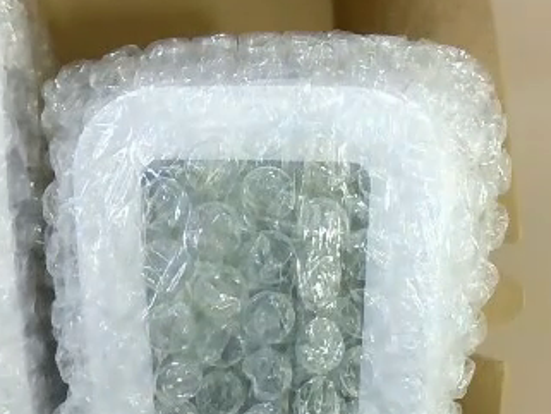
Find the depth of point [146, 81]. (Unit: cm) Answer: 9.9 centimeters
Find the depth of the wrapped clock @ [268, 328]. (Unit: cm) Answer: 10.3 centimeters
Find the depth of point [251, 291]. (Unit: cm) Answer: 10.2 centimeters
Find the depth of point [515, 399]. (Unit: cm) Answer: 24.5 centimeters
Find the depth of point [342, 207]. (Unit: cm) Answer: 10.0 centimeters
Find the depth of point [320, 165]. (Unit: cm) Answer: 9.9 centimeters
